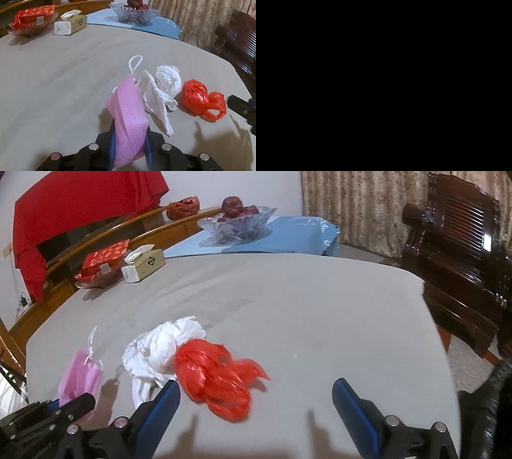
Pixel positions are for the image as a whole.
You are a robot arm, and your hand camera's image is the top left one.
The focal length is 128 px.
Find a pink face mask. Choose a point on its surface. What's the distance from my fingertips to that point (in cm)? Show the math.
Where the fingertips would meet: at (130, 125), depth: about 13.1 cm
Pink face mask: at (126, 120), depth: about 9.3 cm
Forward = object depth - fingertip depth = 9.3 - 13.1 = -3.8 cm
Right of the fingertips: about -0.2 cm
Down from the fingertips: about -1.4 cm
Total distance = sqrt(forward^2 + right^2 + down^2) = sqrt((-3.8)^2 + (-0.2)^2 + (-1.4)^2) = 4.1 cm
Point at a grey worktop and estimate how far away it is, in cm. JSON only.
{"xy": [46, 81], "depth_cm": 20.9}
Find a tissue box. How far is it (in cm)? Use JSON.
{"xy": [71, 23], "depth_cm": 36.0}
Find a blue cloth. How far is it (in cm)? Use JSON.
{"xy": [160, 25], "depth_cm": 62.9}
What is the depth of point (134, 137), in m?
0.089
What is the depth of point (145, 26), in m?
0.541
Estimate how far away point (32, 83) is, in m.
0.199
